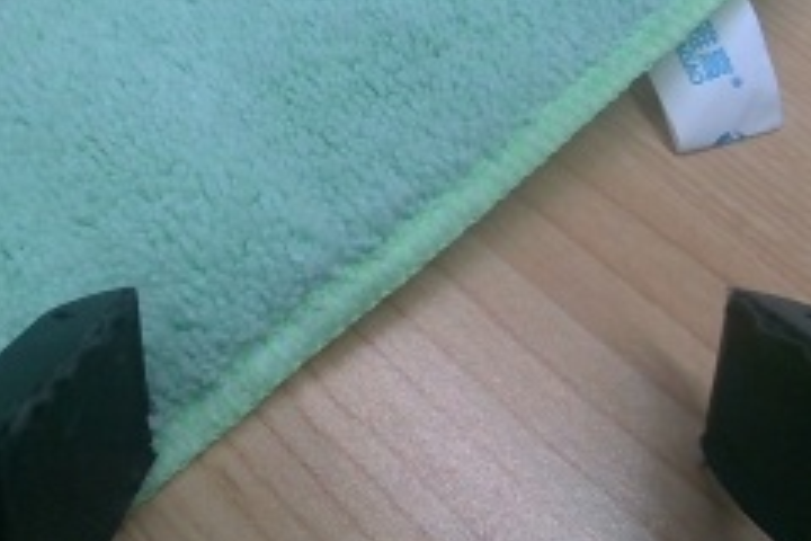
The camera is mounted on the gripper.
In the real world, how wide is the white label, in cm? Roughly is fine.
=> 2 cm.
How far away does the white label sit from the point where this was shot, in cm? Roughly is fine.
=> 13 cm.
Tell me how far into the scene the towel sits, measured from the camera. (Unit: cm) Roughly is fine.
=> 11 cm.
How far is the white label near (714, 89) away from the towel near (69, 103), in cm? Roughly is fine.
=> 11 cm.
